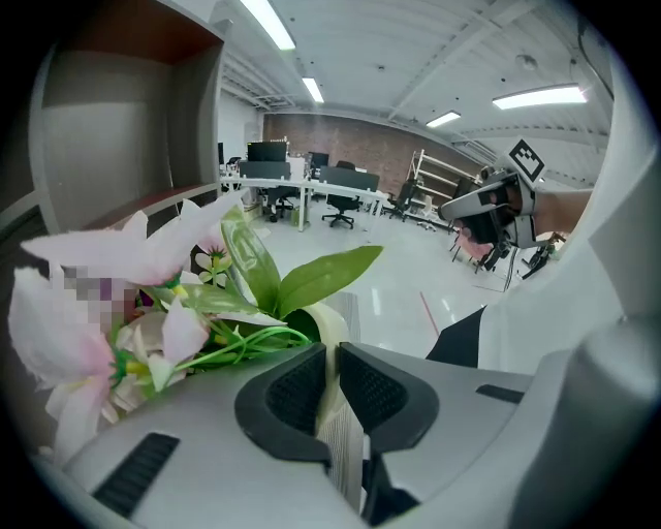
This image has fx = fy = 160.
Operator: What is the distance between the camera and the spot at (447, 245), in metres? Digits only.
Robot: 2.992
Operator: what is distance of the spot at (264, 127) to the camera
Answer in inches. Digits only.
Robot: 144.9
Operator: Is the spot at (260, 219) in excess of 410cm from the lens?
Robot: No
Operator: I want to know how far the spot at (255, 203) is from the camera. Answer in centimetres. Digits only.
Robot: 257.1
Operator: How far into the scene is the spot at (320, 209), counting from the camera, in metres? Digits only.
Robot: 3.519
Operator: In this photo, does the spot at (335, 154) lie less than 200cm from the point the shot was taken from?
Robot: No
